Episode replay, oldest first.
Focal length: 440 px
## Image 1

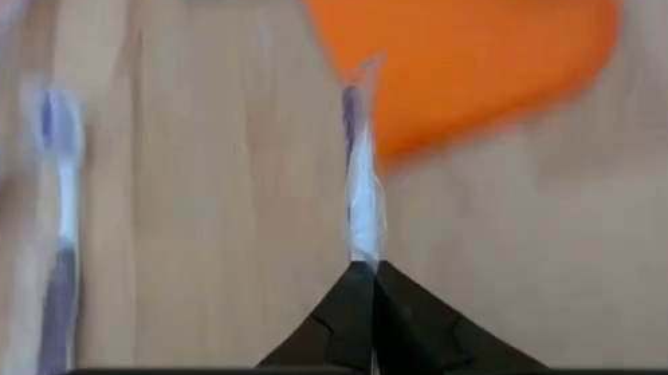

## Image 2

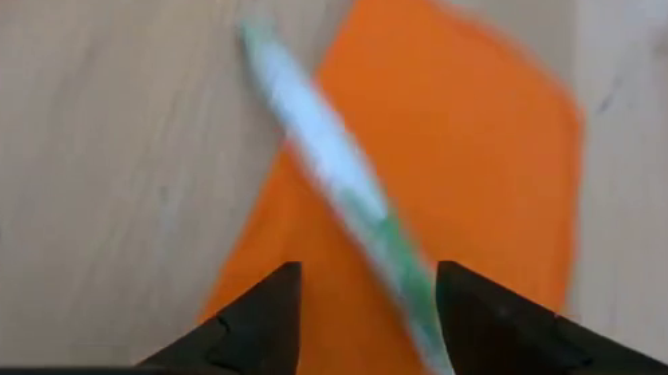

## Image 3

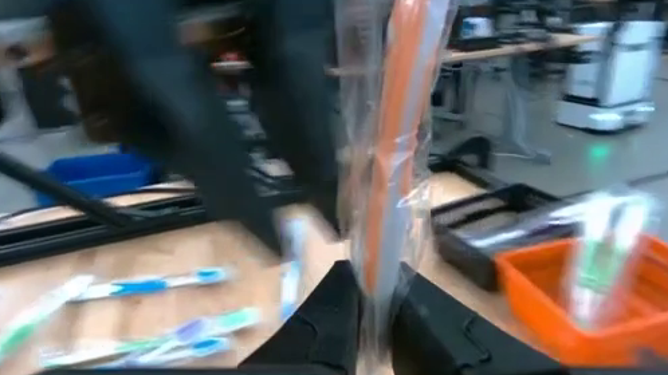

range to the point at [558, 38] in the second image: 20 cm.
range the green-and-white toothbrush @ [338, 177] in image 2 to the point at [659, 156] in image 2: 16 cm.
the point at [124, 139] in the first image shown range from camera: 18 cm.
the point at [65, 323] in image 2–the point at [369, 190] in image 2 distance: 8 cm.
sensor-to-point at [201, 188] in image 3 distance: 11 cm.
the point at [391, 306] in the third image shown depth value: 9 cm.
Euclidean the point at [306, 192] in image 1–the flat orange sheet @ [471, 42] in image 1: 8 cm.
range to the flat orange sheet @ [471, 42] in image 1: 17 cm.
